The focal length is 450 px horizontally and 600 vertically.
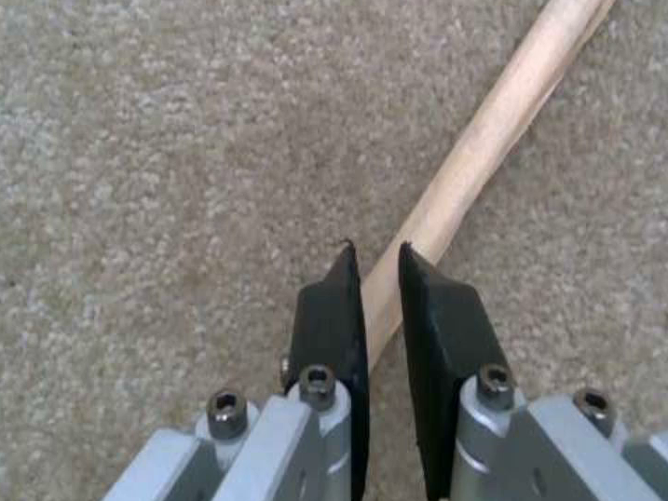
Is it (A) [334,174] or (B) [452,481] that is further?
(A) [334,174]

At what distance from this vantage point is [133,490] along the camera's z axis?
6.5 cm

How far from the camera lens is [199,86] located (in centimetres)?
15.7

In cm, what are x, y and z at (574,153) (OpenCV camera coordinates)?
(7.6, -2.3, 14.1)

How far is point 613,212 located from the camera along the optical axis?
136mm

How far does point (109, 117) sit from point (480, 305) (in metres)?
0.132

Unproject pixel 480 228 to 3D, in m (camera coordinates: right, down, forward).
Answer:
(0.045, -0.005, 0.139)

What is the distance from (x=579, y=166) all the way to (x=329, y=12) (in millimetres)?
91

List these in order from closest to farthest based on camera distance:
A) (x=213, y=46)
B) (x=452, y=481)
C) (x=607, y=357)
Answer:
1. (x=452, y=481)
2. (x=607, y=357)
3. (x=213, y=46)

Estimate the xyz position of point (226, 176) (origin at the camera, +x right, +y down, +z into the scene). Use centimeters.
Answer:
(-3.5, -1.8, 14.9)

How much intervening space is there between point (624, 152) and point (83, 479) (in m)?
0.185

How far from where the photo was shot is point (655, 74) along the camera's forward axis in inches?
5.65

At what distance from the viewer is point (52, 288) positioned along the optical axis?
149mm

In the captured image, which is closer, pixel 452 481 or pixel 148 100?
pixel 452 481

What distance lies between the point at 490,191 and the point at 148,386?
4.57 inches

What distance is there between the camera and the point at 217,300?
142 millimetres

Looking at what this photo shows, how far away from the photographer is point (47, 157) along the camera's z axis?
0.157 m

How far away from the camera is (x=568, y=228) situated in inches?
5.37

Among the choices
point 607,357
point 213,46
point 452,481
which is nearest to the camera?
point 452,481

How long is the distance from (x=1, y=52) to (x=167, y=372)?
11.2 cm

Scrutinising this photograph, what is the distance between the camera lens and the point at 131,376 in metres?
0.141

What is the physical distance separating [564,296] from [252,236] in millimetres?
96

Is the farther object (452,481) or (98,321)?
(98,321)
